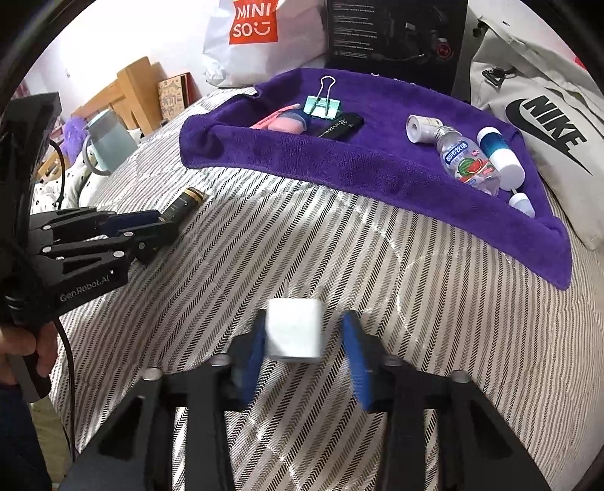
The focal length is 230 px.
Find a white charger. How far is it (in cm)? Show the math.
Location: (294, 321)
Opposite edges: (294, 298), (294, 362)
Apparent size = 362 - 298 = 64 px
Real size ≈ 3.0 cm
Distance from the camera = focal length × real size / apparent size = 230 × 3.0 / 64 = 10.8 cm
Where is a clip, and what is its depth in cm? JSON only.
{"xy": [317, 106], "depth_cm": 22.4}
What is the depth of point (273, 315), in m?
0.106
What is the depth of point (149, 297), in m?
0.140
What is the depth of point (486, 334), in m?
0.109
